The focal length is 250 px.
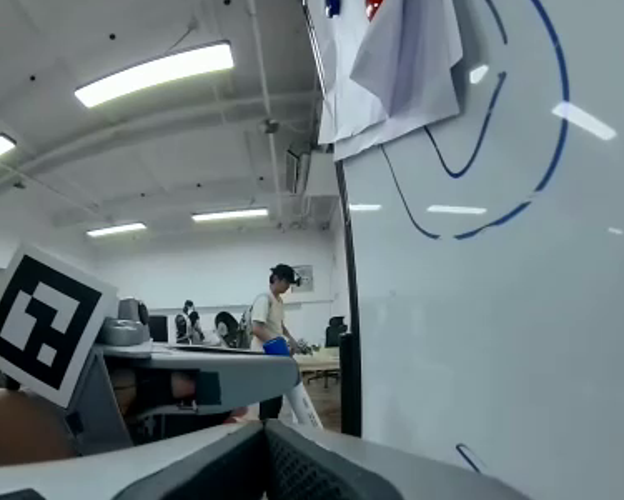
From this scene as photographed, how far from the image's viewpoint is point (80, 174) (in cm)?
287.0

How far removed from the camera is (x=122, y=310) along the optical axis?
5.33 inches

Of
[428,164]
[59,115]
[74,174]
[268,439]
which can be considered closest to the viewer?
[268,439]

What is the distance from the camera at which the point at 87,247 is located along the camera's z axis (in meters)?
4.017

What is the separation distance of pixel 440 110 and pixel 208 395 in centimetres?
17.9

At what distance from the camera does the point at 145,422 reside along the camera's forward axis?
10.2 cm

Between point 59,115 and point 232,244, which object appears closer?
point 59,115

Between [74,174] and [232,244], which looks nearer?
[74,174]

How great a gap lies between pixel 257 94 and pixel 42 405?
3.037m

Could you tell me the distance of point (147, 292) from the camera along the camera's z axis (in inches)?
160.09

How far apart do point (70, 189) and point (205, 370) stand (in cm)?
504.2

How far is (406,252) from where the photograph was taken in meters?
0.149

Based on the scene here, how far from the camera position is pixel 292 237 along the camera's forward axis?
192.24 inches

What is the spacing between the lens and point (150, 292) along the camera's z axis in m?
4.077

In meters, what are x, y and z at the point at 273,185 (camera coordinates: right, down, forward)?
(-0.618, -1.083, 4.207)

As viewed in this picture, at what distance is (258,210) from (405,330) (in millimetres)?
4103

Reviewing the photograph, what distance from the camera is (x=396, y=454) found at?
0.071m

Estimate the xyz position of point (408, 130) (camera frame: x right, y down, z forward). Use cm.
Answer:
(5.2, -6.4, 13.2)

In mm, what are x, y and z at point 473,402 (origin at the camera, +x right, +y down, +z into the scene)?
(66, 56, 81)

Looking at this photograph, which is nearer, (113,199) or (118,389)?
(118,389)

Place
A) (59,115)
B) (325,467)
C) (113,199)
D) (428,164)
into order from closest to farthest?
(325,467)
(428,164)
(59,115)
(113,199)

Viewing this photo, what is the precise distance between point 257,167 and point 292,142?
34.66 inches

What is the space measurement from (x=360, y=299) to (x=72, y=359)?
0.227m
